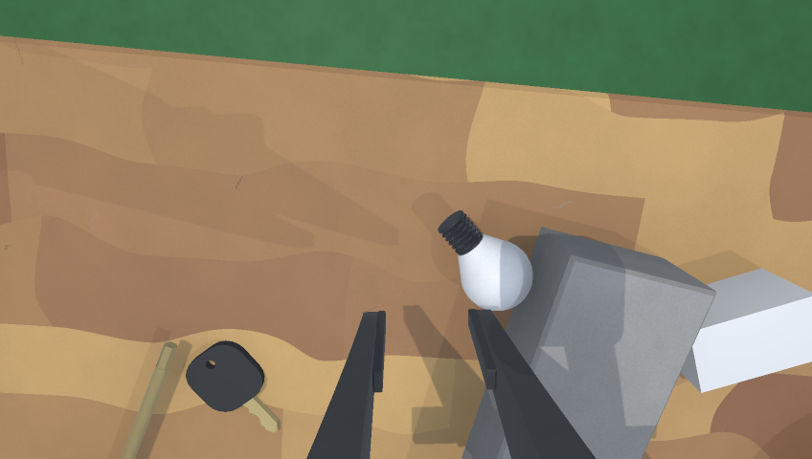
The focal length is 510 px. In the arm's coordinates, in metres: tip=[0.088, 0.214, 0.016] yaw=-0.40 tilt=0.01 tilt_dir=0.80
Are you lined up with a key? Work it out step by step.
Key: at (230, 381)
Where the gripper would land: (420, 269)
Error right in the picture ≈ -0.079 m
Error up in the picture ≈ -0.044 m
Picture right, in the arm's axes = (cos(yaw), sin(yaw)) = (cos(-0.40), sin(-0.40)) = (0.921, -0.389)
Picture up, in the arm's axes = (-sin(yaw), cos(yaw)) = (0.389, 0.921)
Move = error right × picture right + error up × picture up = -0.079 × (0.921, -0.389) + (-0.044) × (0.389, 0.921) = (-0.090, -0.010) m
Target = tip + move = (0.088, 0.214) + (-0.090, -0.010) = (-0.002, 0.204) m
Distance to move = √((-0.090)² + (-0.010)²) = 0.091 m
Lined up (within 0.02 m)? 0.091 ≥ 0.02, so no
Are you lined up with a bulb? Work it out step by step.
Bulb: at (487, 265)
Where the gripper would land: (420, 269)
Error right in the picture ≈ 0.022 m
Error up in the picture ≈ 0.009 m
Picture right, in the arm's axes = (cos(yaw), sin(yaw)) = (cos(-0.40), sin(-0.40)) = (0.921, -0.389)
Picture up, in the arm's axes = (-sin(yaw), cos(yaw)) = (0.389, 0.921)
Move = error right × picture right + error up × picture up = 0.022 × (0.921, -0.389) + 0.009 × (0.389, 0.921) = (0.024, 0.000) m
Target = tip + move = (0.088, 0.214) + (0.024, 0.000) = (0.112, 0.214) m
Distance to move = √(0.024² + 0.000²) = 0.024 m
Lined up (within 0.02 m)? 0.024 ≥ 0.02, so no
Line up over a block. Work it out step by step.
Block: at (600, 341)
Where the gripper would land: (420, 269)
Error right in the picture ≈ 0.058 m
Error up in the picture ≈ -0.014 m
Picture right, in the arm's axes = (cos(yaw), sin(yaw)) = (cos(-0.40), sin(-0.40)) = (0.921, -0.389)
Picture up, in the arm's axes = (-sin(yaw), cos(yaw)) = (0.389, 0.921)
Move = error right × picture right + error up × picture up = 0.058 × (0.921, -0.389) + (-0.014) × (0.389, 0.921) = (0.048, -0.035) m
Target = tip + move = (0.088, 0.214) + (0.048, -0.035) = (0.136, 0.179) m
Distance to move = √(0.048² + (-0.035)²) = 0.059 m
Already lined up (within 0.02 m)? 0.059 ≥ 0.02, so no
